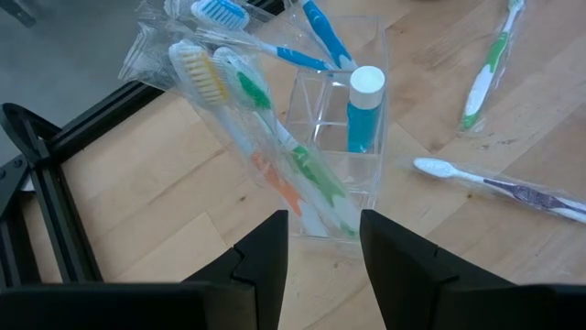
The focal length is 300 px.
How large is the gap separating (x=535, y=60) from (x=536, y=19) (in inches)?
2.10

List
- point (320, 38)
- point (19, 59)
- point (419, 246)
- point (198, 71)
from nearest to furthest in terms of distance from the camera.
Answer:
point (419, 246) → point (198, 71) → point (320, 38) → point (19, 59)

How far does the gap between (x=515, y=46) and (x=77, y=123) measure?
0.470 m

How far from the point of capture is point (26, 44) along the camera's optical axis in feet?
6.074

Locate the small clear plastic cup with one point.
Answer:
[341,157]

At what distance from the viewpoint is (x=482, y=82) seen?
0.271 meters

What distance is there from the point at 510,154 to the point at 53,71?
7.304 ft

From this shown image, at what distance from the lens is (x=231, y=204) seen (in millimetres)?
279

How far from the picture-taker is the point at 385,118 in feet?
0.917

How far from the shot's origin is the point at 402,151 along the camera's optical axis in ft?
0.886

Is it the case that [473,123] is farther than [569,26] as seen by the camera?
No

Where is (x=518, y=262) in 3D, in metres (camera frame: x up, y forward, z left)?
(-0.071, 0.220, -0.168)

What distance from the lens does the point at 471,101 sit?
26.5 cm

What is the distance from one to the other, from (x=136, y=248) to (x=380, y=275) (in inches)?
10.37

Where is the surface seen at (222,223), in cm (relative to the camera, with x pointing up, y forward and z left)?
(-5.1, 27.4, 6.8)

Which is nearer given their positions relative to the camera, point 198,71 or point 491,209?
point 198,71

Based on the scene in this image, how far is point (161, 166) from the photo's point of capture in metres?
0.309

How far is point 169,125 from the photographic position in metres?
0.329

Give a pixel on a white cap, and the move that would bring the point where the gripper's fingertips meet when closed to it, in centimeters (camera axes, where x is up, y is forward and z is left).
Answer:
[367,85], offset (7.3, 8.4, -3.7)
